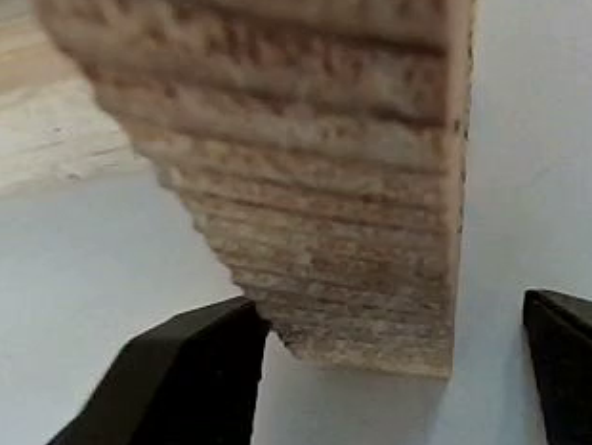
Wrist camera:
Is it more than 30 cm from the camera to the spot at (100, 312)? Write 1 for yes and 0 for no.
0
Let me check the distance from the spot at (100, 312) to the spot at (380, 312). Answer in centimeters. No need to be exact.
Best guess: 7 cm.
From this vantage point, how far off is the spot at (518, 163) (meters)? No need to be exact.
I'd estimate 0.11 m.
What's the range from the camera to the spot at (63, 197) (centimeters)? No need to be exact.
Around 14 cm.
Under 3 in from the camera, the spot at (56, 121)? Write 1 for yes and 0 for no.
0
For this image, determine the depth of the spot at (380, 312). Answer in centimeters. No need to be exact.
The camera is 8 cm from the spot at (380, 312).
